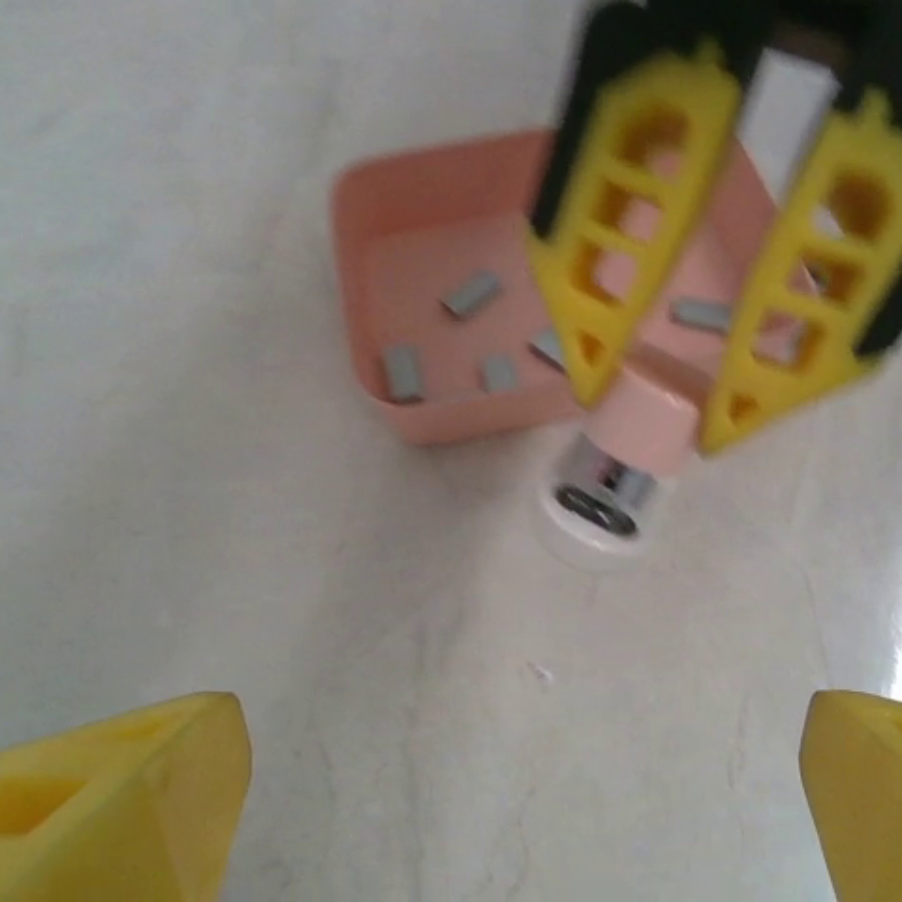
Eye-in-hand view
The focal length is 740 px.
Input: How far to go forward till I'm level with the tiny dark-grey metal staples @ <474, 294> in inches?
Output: 10.4 inches
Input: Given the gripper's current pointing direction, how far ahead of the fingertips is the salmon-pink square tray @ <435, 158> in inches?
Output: 11.2 inches
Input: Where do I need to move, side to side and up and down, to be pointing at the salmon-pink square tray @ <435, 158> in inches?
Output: left by 1.5 inches and up by 1.8 inches
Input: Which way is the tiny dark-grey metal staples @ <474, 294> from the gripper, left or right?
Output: left
